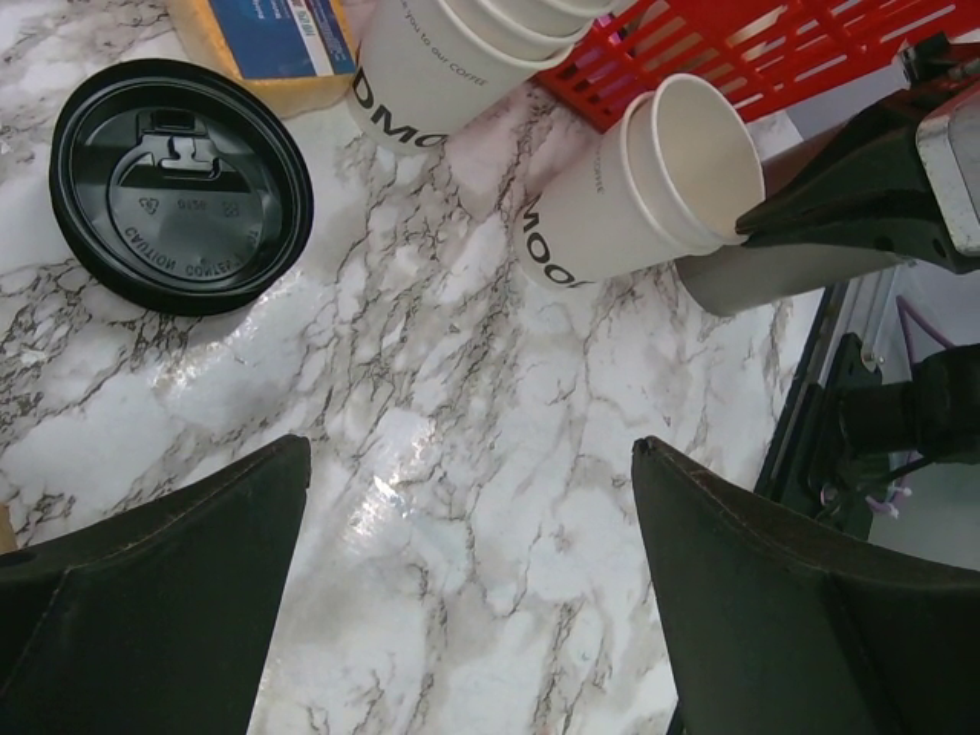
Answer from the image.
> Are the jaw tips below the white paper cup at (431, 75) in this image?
Yes.
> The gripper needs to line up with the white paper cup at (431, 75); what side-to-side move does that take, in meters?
Left: 0.023 m.
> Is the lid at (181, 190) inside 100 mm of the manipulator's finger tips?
No.
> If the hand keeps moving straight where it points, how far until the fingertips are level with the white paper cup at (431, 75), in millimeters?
201 mm.
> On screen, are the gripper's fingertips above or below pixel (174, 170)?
Below.
